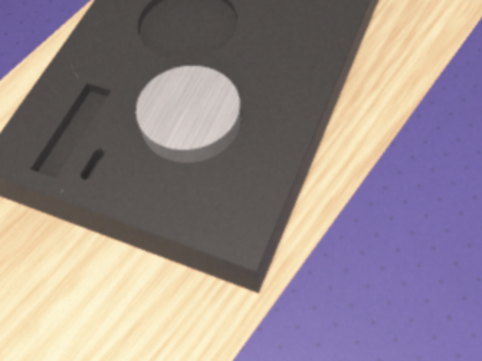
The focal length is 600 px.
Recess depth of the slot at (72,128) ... 0.007 metres
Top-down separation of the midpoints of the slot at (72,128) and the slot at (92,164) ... 0.024 metres
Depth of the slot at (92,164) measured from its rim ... 0.008 metres
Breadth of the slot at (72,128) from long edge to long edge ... 0.014 metres
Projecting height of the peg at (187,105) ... 0.011 metres
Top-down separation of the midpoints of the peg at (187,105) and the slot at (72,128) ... 0.057 metres
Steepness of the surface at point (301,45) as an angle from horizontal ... 0°
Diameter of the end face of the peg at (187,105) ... 0.048 metres
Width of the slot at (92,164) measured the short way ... 0.005 metres
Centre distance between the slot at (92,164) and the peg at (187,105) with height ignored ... 0.050 metres
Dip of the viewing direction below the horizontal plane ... 60°
